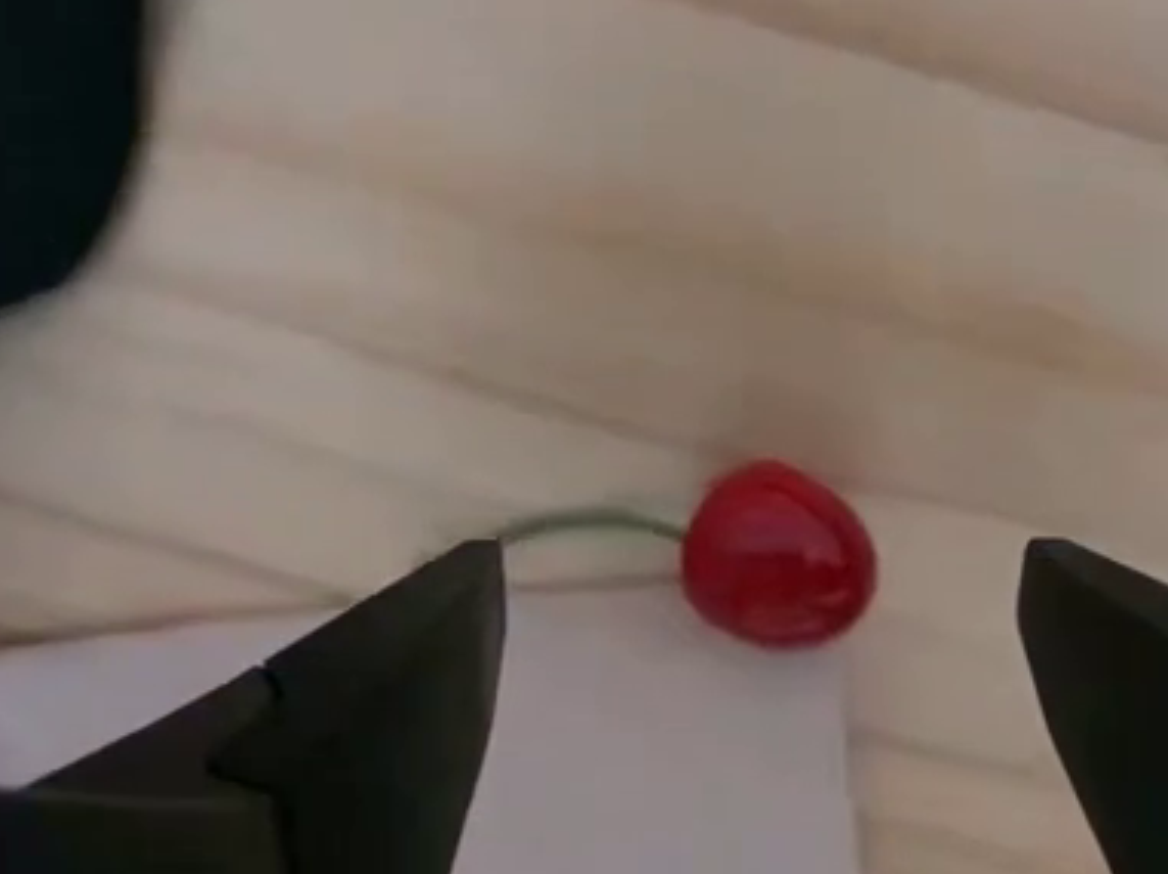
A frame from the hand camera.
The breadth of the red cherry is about 0.026 m.
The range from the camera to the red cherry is 0.132 m.
